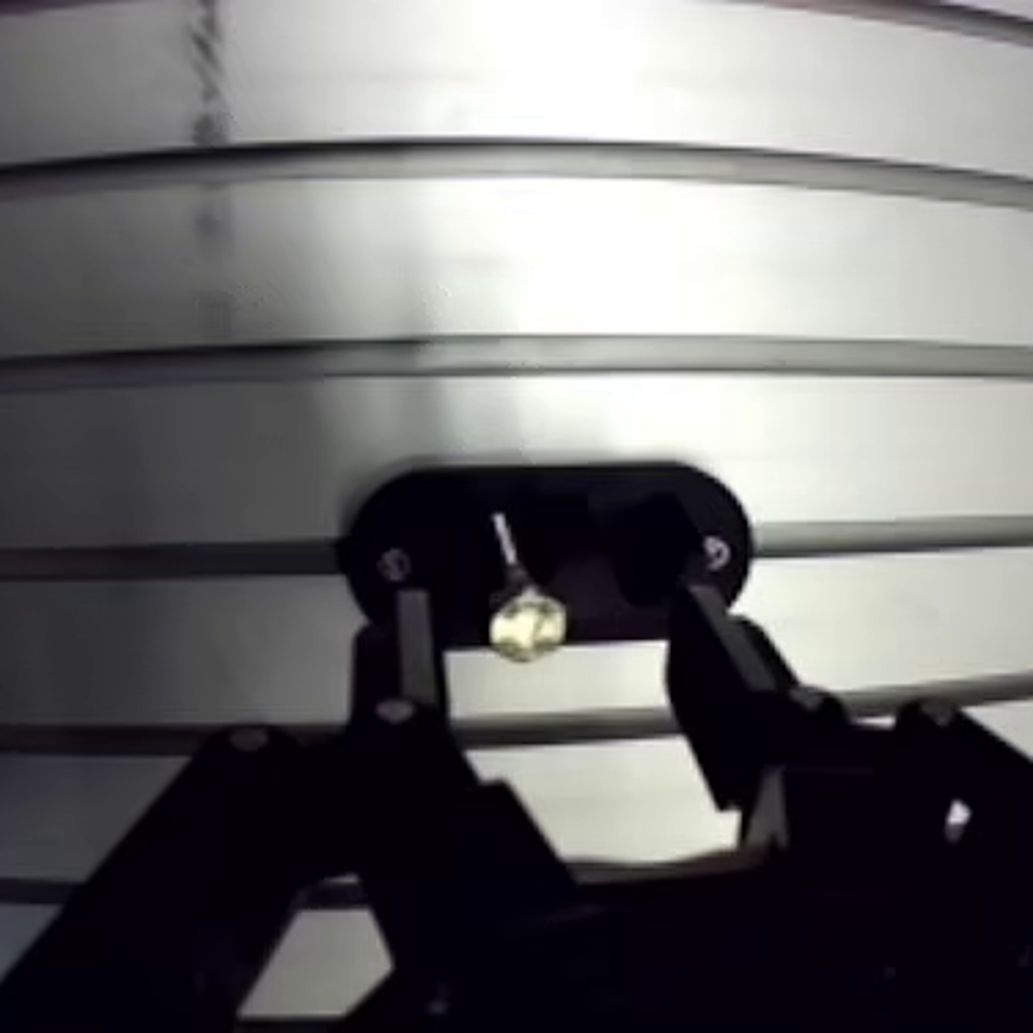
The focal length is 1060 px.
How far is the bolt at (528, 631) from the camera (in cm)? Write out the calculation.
Real size ≈ 1.6 cm
Opposite edges: (528, 586), (528, 660)
Size in the image = 660 - 586 = 74 px
Depth = focal length × real size / size in the image = 1060 × 1.6 / 74 = 22.9 cm
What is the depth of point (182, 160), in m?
0.252
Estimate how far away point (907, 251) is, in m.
0.253
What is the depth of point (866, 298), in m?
0.255
